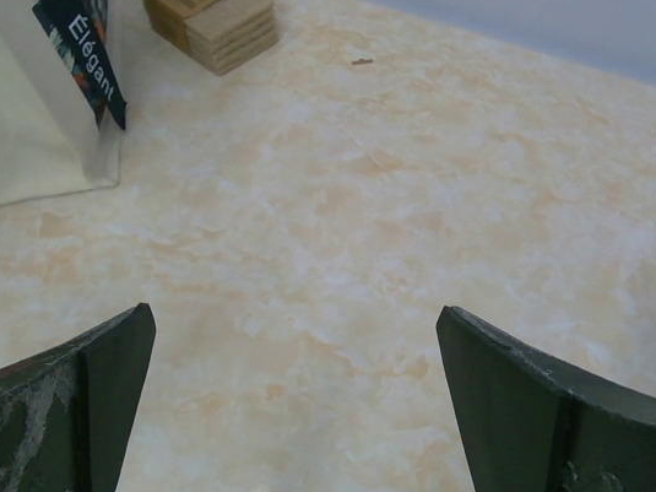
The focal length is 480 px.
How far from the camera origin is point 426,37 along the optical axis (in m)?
0.593

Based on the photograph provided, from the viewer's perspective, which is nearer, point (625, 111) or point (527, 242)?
point (527, 242)

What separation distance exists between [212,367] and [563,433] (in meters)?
0.322

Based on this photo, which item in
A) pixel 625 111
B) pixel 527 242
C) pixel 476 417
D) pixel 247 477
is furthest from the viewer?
pixel 625 111

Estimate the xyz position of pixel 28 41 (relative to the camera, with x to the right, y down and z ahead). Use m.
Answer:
(-0.227, -0.155, 0.353)

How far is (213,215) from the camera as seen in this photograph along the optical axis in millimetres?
446

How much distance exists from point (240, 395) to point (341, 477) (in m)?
0.093

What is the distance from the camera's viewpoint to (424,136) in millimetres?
504

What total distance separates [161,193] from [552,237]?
367mm

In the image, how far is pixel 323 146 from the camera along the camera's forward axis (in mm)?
494

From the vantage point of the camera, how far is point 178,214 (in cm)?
44.6

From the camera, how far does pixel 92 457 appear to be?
0.335 ft

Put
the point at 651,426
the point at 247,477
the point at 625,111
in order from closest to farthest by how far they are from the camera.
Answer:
the point at 651,426 → the point at 247,477 → the point at 625,111

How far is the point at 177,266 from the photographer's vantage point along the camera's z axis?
0.416 meters

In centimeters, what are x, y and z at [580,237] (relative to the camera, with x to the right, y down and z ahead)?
(22.7, -0.8, 44.1)

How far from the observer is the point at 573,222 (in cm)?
44.9

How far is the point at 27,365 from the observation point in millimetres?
93

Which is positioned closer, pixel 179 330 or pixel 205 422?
pixel 205 422

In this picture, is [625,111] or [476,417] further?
[625,111]

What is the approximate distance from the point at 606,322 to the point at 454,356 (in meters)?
0.324

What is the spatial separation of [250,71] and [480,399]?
0.514 m

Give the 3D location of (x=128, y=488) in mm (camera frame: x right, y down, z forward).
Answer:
(-139, 168, 322)

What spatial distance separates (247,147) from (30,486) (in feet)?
1.437
